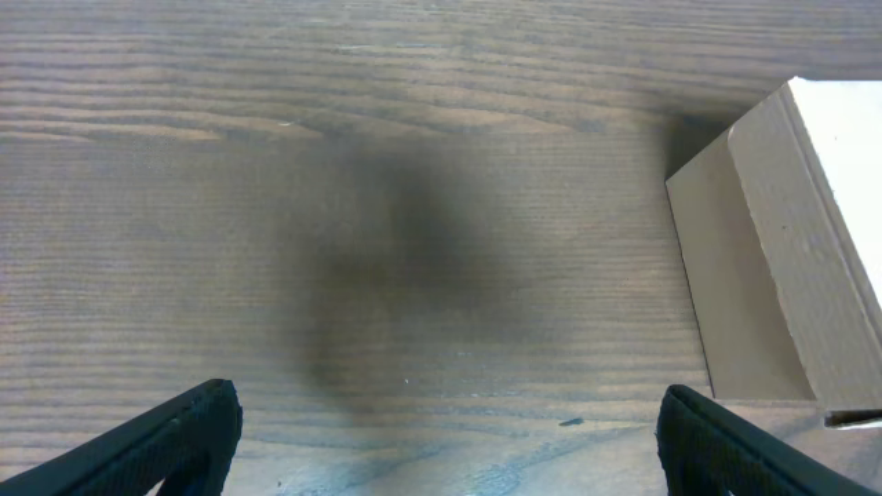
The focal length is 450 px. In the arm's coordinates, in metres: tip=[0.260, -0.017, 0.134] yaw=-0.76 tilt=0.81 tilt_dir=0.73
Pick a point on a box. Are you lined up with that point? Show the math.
Box: at (776, 193)
Spot straight below the gripper: (418, 410)
Error right in the picture: about 0.155 m
Error up in the picture: about 0.091 m
Picture right, in the arm's axes = (cos(yaw), sin(yaw)) = (cos(-0.76), sin(-0.76)) = (0.725, -0.689)
Picture up, in the arm's axes = (-sin(yaw), cos(yaw)) = (0.689, 0.725)
Move = error right * picture right + error up * picture up = 0.155 * (0.725, -0.689) + 0.091 * (0.689, 0.725) = (0.175, -0.041) m
New position = tip + move = (0.260, -0.017) + (0.175, -0.041) = (0.435, -0.058) m
Distance to move = sqrt(0.175^2 + (-0.041)^2) = 0.180 m
Lined up (within 0.02 m)? 0.180 >= 0.02, so no
